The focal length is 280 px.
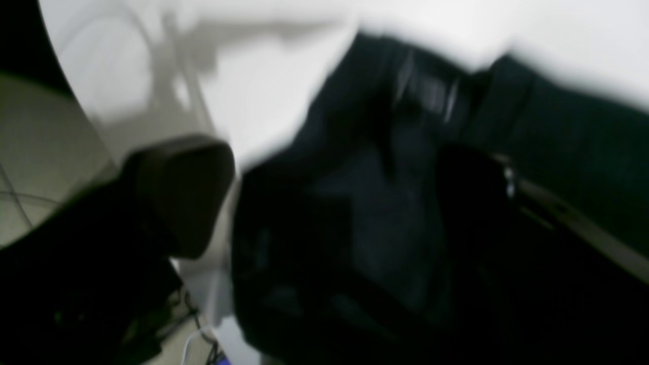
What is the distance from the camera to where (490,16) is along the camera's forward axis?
153 millimetres

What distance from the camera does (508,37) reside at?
0.466 feet

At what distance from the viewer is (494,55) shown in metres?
0.144

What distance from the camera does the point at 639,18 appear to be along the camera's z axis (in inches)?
6.28

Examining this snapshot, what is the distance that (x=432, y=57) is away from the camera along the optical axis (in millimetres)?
143

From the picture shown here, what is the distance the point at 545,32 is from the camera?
139 millimetres

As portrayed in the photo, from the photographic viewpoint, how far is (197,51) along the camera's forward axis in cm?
18.8

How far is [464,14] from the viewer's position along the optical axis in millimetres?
154

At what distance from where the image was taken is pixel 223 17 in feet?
0.606
